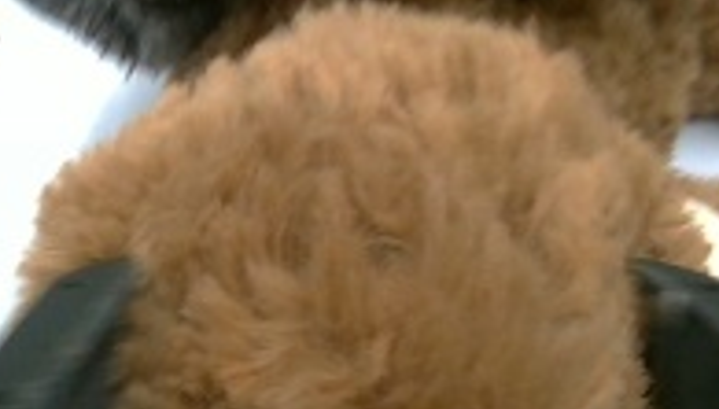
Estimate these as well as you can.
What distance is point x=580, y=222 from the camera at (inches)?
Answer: 4
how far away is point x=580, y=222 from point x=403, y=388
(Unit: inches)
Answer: 1
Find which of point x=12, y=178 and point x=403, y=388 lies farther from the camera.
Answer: point x=12, y=178
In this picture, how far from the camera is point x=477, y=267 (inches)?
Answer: 3
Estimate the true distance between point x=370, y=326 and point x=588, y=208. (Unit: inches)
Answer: 1
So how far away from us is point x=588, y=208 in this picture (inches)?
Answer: 4
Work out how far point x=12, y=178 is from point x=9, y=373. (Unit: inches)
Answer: 9
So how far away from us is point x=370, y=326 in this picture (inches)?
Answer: 3
